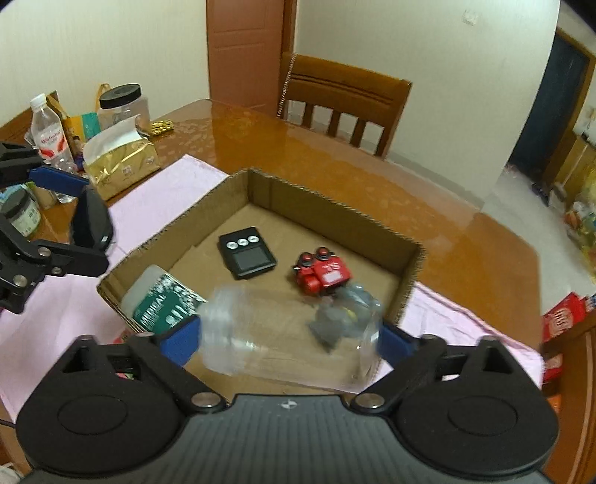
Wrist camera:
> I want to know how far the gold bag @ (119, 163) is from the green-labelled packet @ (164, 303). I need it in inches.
11.9 in
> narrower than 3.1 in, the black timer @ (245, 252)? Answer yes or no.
yes
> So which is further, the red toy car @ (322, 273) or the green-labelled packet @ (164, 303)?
the red toy car
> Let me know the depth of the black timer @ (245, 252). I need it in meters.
0.323 m
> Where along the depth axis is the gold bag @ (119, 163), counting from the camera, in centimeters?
39.1 cm
